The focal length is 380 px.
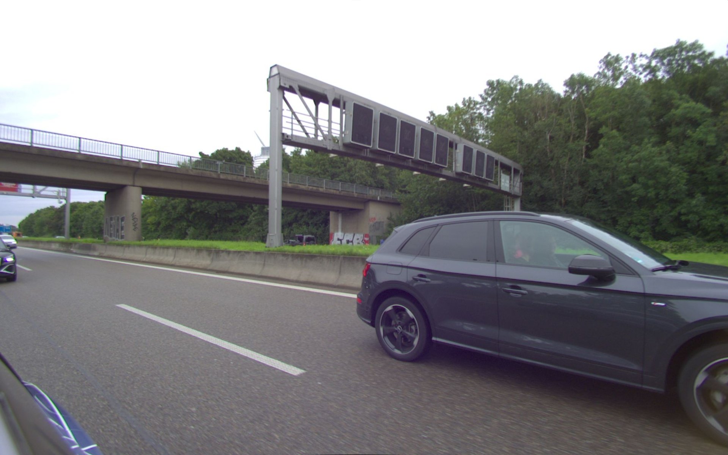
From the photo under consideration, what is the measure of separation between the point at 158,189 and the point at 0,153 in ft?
29.6

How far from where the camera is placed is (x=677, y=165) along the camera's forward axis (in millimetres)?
28252

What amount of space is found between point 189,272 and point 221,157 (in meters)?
65.8

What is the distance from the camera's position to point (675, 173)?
27.8 meters

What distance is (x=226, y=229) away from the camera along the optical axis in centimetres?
7523

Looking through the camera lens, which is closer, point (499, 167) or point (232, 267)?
point (232, 267)

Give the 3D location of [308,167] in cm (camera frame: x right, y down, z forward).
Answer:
(-768, -883, 5859)

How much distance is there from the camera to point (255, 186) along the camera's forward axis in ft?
114

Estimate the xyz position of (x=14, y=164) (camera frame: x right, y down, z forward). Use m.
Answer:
(-20.80, -3.64, 22.87)

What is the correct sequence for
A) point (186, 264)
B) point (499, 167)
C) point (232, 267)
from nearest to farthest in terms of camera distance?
point (232, 267), point (186, 264), point (499, 167)

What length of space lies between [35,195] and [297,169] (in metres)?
35.9

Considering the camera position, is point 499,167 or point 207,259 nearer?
point 207,259

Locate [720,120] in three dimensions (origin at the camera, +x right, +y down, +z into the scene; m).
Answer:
(28.16, -7.98, 29.45)

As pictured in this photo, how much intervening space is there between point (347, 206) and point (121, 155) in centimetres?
2374

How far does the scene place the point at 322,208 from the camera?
44.6 metres

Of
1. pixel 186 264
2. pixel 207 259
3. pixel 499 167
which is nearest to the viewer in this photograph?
pixel 207 259

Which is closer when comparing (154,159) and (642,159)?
(154,159)

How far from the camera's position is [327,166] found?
178 feet

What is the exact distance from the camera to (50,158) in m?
23.5

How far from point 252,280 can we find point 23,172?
21.2 meters

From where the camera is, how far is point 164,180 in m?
29.2

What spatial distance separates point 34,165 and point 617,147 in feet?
138

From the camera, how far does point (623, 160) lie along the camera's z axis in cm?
3286
